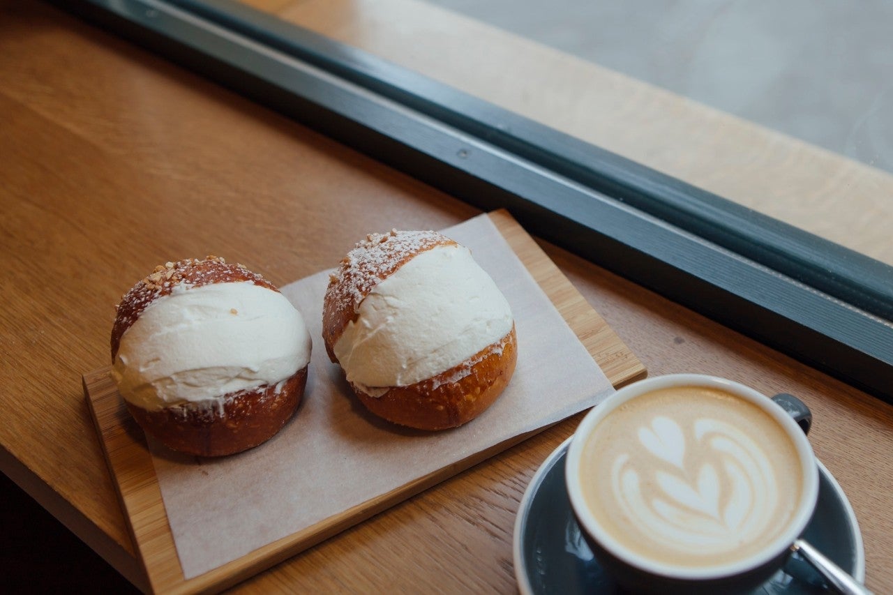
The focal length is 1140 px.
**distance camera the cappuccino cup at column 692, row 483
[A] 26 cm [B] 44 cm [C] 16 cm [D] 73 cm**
B

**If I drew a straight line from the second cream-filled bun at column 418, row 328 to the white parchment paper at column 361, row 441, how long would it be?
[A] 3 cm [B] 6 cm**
B

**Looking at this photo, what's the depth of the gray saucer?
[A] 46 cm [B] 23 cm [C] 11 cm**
A

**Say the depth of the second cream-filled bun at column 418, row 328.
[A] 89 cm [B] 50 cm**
B

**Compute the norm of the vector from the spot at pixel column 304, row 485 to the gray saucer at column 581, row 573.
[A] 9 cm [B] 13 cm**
B

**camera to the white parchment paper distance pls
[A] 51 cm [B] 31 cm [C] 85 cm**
A

